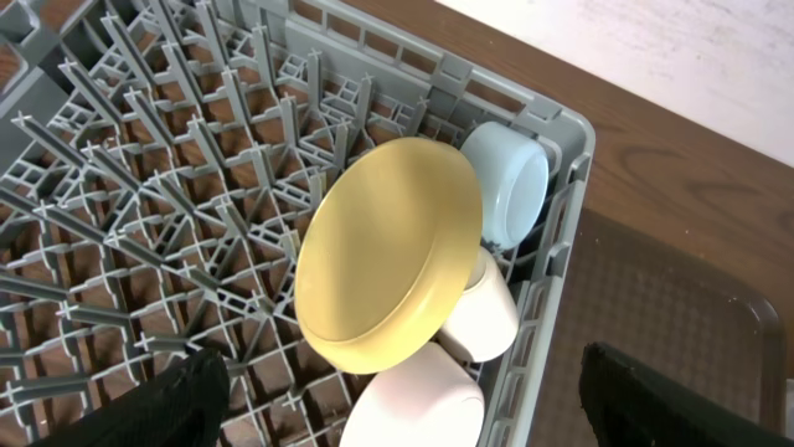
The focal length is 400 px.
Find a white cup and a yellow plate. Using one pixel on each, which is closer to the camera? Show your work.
White cup: at (478, 333), depth ≈ 31.7 cm
Yellow plate: at (387, 258), depth ≈ 26.2 cm
Compare the depths: 26.2 < 31.7
Closer: yellow plate
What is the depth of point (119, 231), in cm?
35.5
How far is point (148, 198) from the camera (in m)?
0.373
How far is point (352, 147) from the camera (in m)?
0.426
